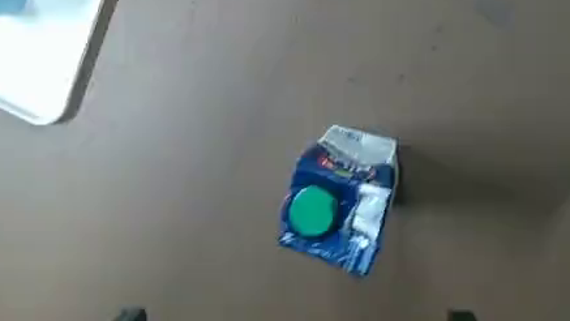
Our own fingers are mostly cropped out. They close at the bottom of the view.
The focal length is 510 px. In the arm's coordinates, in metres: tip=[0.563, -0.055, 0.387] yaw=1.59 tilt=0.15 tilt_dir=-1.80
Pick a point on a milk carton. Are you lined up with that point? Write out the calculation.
Milk carton: pixel (341, 200)
Going straight down, the gripper lands at: (359, 196)
Offset right in the image ≈ -0.013 m
Offset up in the image ≈ -0.004 m
Image right, in the arm's axes = (cos(yaw), sin(yaw)) = (cos(1.59), sin(1.59)) = (-0.019, 1.000)
Image up, in the arm's axes = (-sin(yaw), cos(yaw)) = (-1.000, -0.019)
Move = offset right × image right + offset up × image up = -0.013 × (-0.019, 1.000) + (-0.004) × (-1.000, -0.019) = (0.004, -0.013) m
New position = tip + move = (0.563, -0.055) + (0.004, -0.013) = (0.567, -0.068) m
Distance to move = √(0.004² + (-0.013)²) = 0.014 m
Lined up (within 0.02 m)? 0.014 < 0.02, so yes
